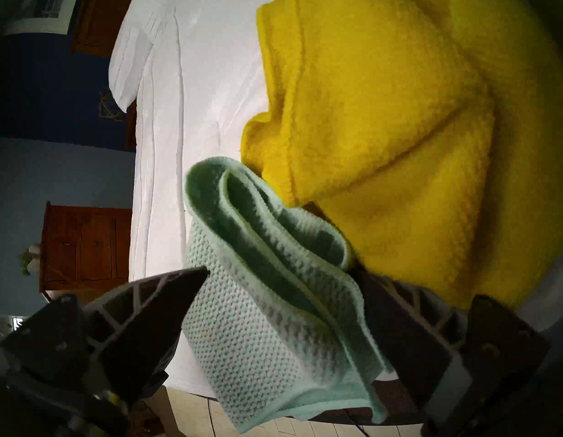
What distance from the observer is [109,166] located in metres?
2.100

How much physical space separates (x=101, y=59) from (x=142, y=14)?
1.136 meters

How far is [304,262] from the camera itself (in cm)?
10.2

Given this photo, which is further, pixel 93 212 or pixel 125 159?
pixel 125 159

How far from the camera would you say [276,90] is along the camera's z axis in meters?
0.103

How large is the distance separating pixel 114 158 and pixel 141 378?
283.1 cm

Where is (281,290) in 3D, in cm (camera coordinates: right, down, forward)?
(0.0, 3.4, 10.6)

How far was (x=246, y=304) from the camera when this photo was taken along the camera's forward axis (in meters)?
0.134

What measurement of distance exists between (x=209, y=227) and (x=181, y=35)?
0.667 meters

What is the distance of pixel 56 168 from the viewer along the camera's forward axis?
1746mm

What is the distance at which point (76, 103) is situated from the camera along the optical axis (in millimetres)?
1602

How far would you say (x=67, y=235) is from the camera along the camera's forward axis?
4.039 feet

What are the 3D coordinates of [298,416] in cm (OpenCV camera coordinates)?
(1.2, 13.3, 13.3)

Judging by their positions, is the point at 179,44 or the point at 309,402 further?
the point at 179,44

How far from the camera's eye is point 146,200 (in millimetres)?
535

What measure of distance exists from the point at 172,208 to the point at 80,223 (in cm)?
159.6

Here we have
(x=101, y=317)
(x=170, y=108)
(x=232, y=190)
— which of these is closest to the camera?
(x=101, y=317)

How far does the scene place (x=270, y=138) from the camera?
0.358ft

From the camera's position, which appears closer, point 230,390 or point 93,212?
point 230,390

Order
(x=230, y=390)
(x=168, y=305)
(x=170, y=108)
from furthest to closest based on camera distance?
(x=170, y=108)
(x=230, y=390)
(x=168, y=305)

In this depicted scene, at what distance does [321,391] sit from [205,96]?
1.078ft

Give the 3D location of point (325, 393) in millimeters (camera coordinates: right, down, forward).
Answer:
(26, 101, 118)

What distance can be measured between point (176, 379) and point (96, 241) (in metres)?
1.508
